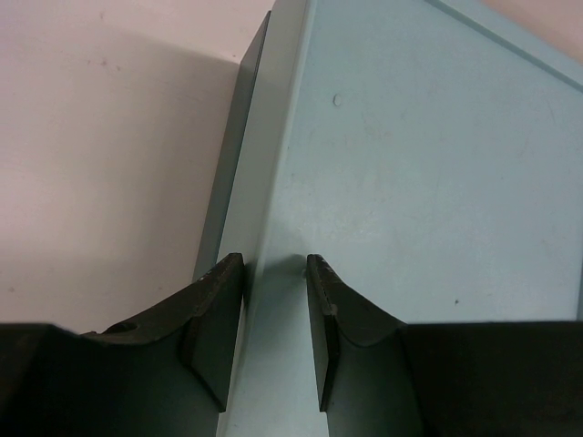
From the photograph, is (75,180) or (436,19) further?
(75,180)

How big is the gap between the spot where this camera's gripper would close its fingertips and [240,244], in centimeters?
2.8

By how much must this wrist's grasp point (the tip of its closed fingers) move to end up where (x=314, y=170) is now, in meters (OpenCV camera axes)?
(0.015, -0.039, 0.007)

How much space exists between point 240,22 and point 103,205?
195mm

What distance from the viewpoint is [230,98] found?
0.306m

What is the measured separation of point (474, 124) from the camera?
0.628ft

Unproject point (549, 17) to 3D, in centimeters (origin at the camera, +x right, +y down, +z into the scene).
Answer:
(31.6, -25.4, 43.7)

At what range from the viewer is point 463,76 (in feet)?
0.616

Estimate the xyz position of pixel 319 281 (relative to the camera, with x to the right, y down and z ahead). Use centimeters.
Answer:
(0.8, 1.8, 11.0)

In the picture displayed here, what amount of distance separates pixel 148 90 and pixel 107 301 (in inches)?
6.59

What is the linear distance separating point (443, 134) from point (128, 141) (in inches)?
8.88

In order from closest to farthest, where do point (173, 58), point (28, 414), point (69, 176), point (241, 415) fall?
point (28, 414), point (241, 415), point (69, 176), point (173, 58)

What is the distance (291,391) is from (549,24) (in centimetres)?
53.5

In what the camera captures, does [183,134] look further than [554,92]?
Yes

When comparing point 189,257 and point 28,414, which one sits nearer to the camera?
point 28,414

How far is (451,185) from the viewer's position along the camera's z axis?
0.610 ft

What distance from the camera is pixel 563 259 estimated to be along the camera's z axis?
0.219 meters

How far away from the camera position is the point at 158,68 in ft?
0.934

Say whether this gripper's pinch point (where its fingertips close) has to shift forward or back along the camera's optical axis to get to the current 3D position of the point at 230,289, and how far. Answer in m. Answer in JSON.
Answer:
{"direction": "back", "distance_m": 0.037}

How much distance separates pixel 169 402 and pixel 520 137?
0.225 meters

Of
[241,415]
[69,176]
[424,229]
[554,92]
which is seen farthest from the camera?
[69,176]

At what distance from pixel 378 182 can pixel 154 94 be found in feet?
0.681

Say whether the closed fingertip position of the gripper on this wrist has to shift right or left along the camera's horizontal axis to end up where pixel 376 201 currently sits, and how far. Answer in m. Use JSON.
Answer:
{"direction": "right", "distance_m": 0.045}

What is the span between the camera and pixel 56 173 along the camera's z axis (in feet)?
0.842

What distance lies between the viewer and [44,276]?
0.252 metres

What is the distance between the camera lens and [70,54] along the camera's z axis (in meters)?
0.262

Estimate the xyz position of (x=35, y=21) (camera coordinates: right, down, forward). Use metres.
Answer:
(-0.186, -0.146, 0.255)
